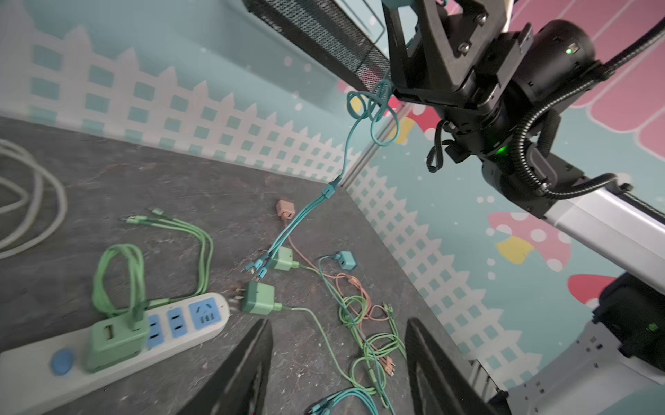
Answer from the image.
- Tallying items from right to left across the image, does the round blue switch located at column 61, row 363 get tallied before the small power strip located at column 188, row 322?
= no
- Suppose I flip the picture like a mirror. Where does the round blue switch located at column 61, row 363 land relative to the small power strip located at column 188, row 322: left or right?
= right
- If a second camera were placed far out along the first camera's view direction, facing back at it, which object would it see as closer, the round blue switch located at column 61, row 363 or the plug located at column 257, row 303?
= the plug
